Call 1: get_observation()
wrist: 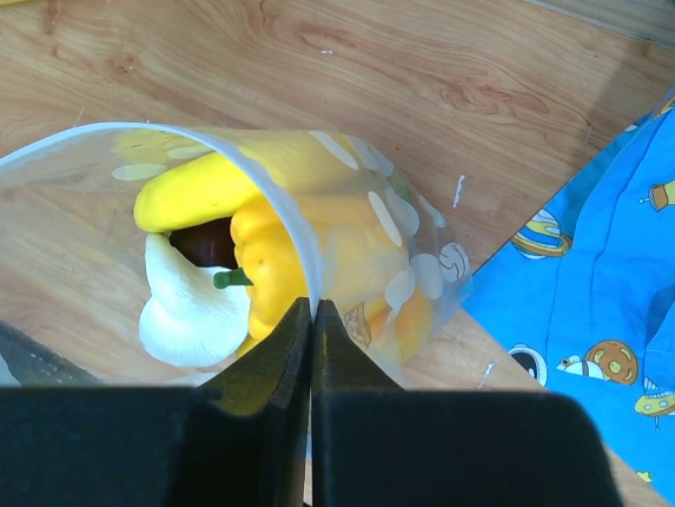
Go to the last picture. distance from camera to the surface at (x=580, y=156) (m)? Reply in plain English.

Looking through the camera, the surface at (x=580, y=156) is about 0.344 metres away.

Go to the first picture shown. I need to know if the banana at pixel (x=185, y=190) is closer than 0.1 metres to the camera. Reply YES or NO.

NO

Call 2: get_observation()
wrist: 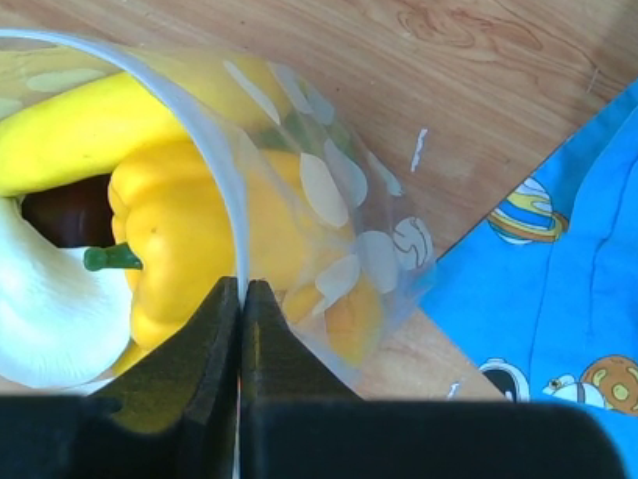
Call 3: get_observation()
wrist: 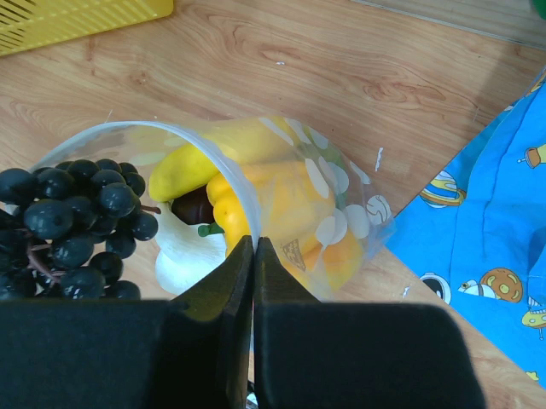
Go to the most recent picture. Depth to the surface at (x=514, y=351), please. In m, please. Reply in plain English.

The camera sees the surface at (x=514, y=351) at a depth of 0.323 metres.

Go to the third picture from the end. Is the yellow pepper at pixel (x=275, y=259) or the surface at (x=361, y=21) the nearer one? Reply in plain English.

Of the surface at (x=361, y=21) and the yellow pepper at pixel (x=275, y=259), the one nearer the lens is the yellow pepper at pixel (x=275, y=259).

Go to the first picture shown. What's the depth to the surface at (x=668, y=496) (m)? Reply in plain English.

The surface at (x=668, y=496) is at a depth of 0.344 metres.

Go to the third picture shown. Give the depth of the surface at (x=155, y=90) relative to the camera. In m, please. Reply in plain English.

The surface at (x=155, y=90) appears at a camera distance of 0.419 metres.

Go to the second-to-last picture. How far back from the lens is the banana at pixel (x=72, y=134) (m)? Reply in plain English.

The distance from the camera to the banana at pixel (x=72, y=134) is 0.217 metres.

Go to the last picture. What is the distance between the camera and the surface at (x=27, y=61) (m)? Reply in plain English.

The distance from the camera to the surface at (x=27, y=61) comes out to 0.469 metres.

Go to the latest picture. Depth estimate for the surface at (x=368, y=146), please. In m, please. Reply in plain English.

The surface at (x=368, y=146) lies at roughly 0.357 metres from the camera.

